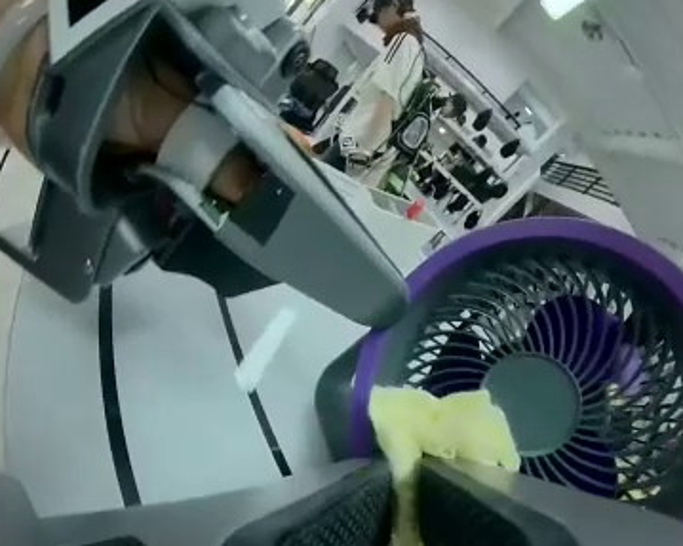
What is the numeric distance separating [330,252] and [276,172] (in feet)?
0.097

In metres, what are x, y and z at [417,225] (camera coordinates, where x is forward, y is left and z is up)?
(0.422, -0.112, 0.074)

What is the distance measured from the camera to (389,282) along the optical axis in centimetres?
10.6

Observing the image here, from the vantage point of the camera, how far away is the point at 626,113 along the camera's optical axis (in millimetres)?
1924

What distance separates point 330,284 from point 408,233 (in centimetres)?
35.3

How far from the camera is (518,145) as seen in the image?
254.0cm

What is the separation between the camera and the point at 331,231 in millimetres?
94

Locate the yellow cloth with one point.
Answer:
(440,427)

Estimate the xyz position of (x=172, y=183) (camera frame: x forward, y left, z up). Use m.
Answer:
(0.085, 0.052, 0.028)

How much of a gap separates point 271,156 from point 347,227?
0.032 m

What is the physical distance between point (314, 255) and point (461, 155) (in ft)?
11.499

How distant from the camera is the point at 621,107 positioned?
194.7 cm

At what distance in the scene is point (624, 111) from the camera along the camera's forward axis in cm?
193.2

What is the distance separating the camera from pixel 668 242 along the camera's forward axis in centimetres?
243.8

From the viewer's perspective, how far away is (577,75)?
221.4 centimetres
